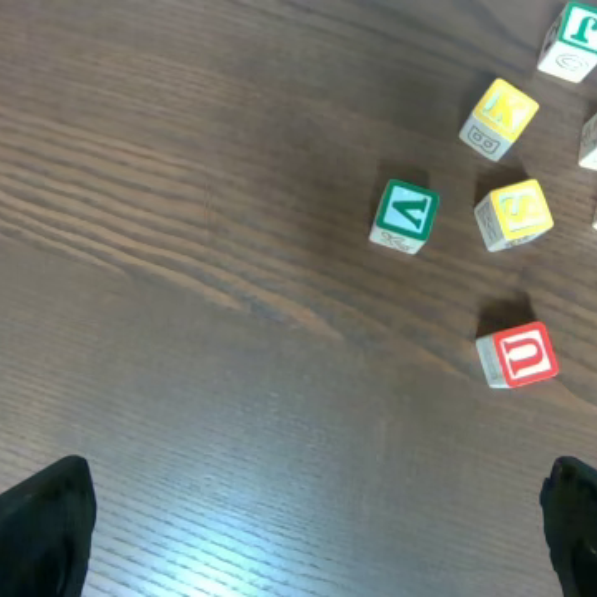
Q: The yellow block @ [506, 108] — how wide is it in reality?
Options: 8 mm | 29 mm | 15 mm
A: 29 mm
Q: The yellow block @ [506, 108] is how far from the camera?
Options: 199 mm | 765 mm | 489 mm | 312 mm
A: 312 mm
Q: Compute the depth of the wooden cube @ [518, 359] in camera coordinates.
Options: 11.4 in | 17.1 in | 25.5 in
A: 11.4 in
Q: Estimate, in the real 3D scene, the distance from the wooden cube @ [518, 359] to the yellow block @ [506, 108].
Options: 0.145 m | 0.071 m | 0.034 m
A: 0.145 m
